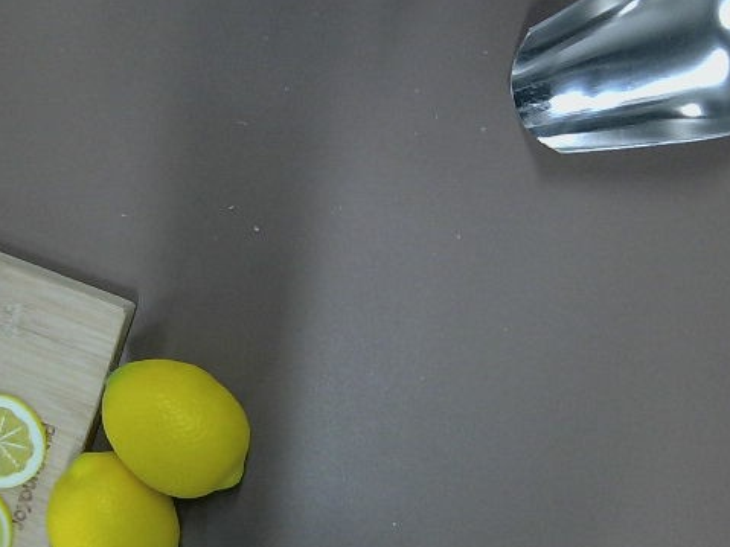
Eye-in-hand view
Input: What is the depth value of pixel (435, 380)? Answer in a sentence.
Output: I'd say 42.2 cm.
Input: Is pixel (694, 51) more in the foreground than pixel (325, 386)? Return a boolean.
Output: true
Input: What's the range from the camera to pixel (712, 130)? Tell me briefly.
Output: Maybe 36.6 cm.
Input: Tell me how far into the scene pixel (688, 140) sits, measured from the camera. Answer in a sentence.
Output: That's 37.1 cm.
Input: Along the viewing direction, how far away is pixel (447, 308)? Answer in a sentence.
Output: The depth is 41.5 cm.
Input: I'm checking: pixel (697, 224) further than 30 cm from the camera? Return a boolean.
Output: true
